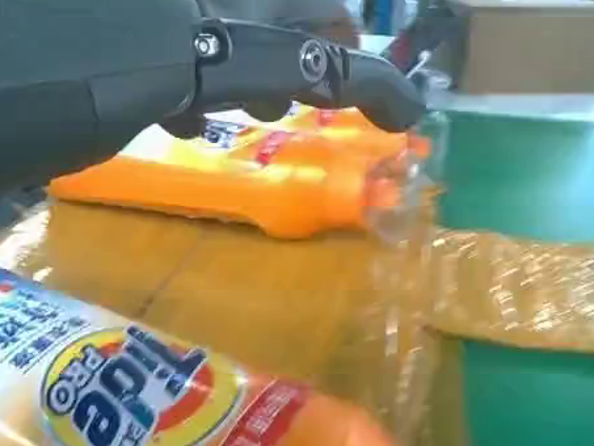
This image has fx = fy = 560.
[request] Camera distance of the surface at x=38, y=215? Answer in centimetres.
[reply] Roughly 41.6 centimetres.
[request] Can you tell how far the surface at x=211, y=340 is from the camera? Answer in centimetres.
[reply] Roughly 28.6 centimetres.
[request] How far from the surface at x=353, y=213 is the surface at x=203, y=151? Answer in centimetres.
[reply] Roughly 10.5 centimetres.
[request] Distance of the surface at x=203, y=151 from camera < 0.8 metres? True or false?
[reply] True.
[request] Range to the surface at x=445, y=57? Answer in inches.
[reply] Roughly 29.9 inches.
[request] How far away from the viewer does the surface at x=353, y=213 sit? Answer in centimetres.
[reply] Roughly 35.3 centimetres.
